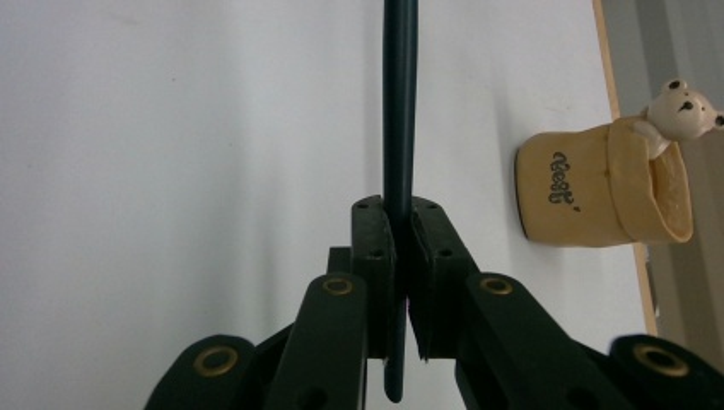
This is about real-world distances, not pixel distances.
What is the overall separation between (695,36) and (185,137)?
1591mm

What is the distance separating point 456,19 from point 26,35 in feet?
0.75

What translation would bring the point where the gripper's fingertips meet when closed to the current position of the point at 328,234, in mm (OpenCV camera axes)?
(-23, 6, 47)

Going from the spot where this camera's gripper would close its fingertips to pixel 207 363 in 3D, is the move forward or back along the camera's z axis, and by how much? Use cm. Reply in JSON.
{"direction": "back", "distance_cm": 5.8}

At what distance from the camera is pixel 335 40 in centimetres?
18.3

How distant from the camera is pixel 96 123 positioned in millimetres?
117

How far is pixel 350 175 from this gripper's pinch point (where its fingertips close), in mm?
66

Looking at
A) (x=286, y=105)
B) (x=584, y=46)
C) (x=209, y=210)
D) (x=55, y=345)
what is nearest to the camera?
(x=55, y=345)

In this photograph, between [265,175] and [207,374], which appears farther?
[265,175]

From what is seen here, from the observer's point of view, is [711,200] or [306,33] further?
[711,200]

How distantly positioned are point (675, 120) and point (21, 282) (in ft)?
0.89

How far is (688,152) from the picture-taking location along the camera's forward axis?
1.17 meters

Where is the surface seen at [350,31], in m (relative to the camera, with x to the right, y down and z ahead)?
(-0.005, -0.089, 0.190)

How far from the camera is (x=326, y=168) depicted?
0.543 feet

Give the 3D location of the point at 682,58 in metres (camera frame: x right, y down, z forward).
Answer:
(1.025, -0.465, 1.178)

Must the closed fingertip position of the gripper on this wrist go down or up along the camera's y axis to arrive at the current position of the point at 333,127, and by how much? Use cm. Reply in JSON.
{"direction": "up", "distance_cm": 4.2}

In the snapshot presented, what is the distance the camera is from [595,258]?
309 mm

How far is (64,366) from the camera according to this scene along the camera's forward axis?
10.1 cm

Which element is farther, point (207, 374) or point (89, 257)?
point (89, 257)

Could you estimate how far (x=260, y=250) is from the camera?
0.462 feet

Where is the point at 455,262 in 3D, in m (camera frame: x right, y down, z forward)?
(0.017, 0.011, 0.069)

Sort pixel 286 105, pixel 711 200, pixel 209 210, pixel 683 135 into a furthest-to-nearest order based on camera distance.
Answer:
pixel 711 200 > pixel 683 135 > pixel 286 105 > pixel 209 210

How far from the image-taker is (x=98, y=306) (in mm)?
108

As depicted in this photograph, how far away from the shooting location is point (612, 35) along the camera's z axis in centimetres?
132.6

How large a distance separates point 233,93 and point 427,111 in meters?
0.11

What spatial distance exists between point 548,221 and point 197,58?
0.21 meters

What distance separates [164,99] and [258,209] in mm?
51
